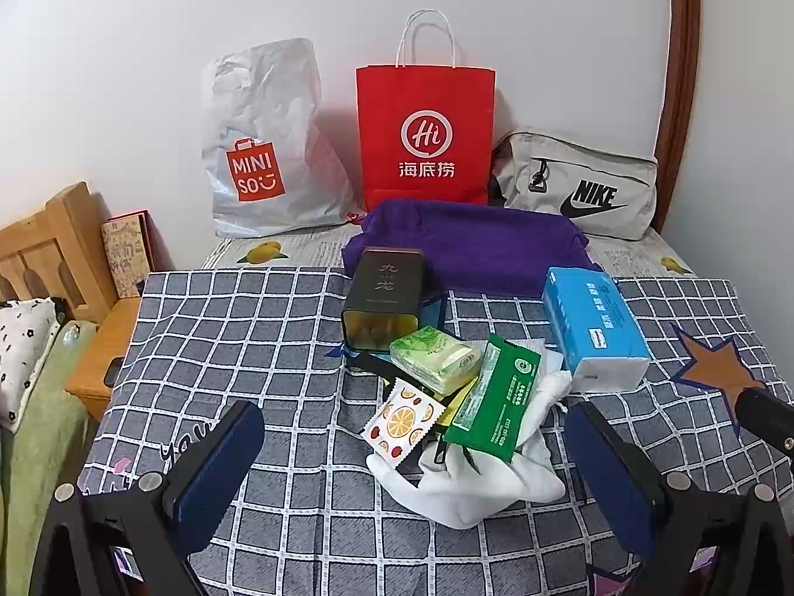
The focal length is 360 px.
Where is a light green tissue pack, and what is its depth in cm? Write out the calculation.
Position in the image: (433, 360)
Edge pixels: (395, 340), (472, 379)
Apparent size = sqrt((472 - 395)^2 + (379 - 340)^2) = 86 px
Physical size: about 8.1 cm
Distance = focal length * physical size / apparent size = 360 * 8.1 / 86 = 33.9 cm
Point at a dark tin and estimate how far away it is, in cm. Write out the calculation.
Position in the image: (384, 293)
Edge pixels: (346, 297), (422, 304)
Apparent size = sqrt((422 - 346)^2 + (304 - 297)^2) = 76 px
Physical size: about 8.0 cm
Distance = focal length * physical size / apparent size = 360 * 8.0 / 76 = 37.9 cm
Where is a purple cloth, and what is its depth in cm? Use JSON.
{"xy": [468, 246], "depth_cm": 56.7}
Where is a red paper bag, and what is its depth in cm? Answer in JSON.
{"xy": [425, 134], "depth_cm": 55.9}
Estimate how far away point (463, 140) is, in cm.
56.4
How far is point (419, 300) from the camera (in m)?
0.376
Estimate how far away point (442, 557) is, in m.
0.220
